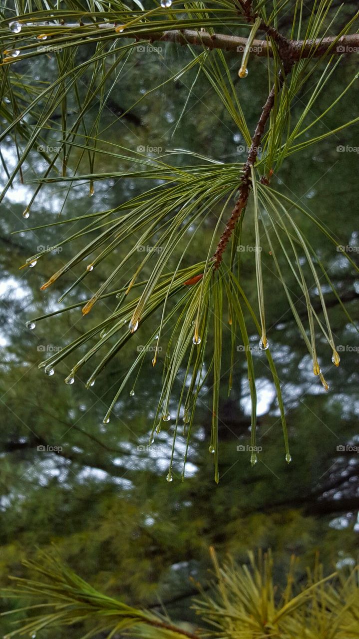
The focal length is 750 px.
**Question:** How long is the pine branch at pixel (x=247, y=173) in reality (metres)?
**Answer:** 0.090 m

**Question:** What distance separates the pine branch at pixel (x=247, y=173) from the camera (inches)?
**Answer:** 12.3 in

